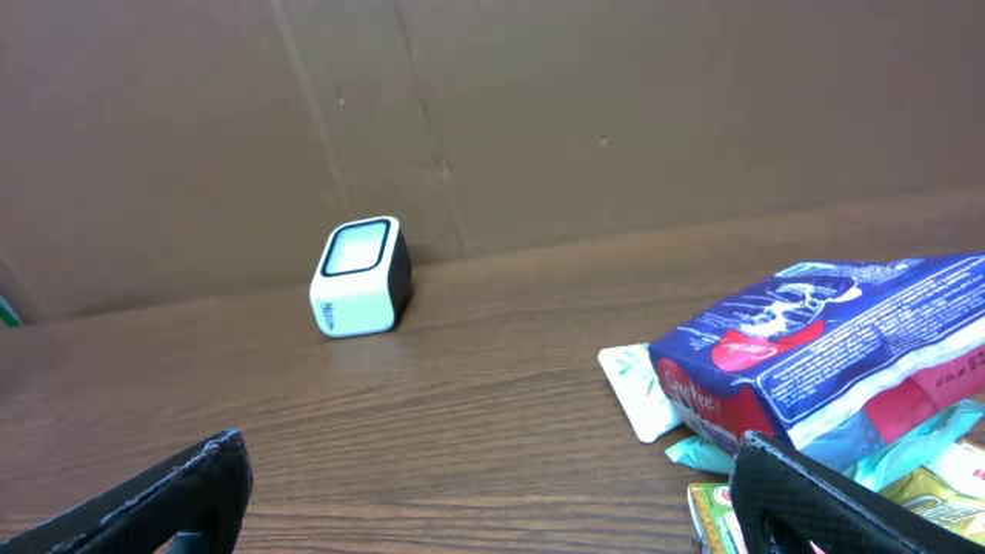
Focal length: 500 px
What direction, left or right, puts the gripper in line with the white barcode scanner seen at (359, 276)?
Left!

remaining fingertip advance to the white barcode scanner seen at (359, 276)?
It's 40.1 centimetres.

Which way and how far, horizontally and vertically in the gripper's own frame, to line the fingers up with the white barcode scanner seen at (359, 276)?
The gripper should go 13.7 centimetres to the left and 14.7 centimetres down.

